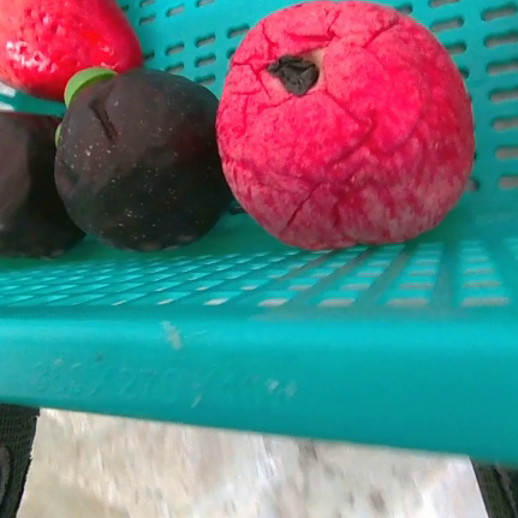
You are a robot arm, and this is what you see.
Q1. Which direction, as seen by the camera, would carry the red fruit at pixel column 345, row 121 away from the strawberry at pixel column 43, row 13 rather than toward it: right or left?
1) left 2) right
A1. 2

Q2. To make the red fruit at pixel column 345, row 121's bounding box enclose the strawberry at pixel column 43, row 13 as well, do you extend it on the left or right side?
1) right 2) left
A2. 2

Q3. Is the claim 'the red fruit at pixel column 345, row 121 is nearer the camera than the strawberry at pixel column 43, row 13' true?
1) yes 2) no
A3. 1

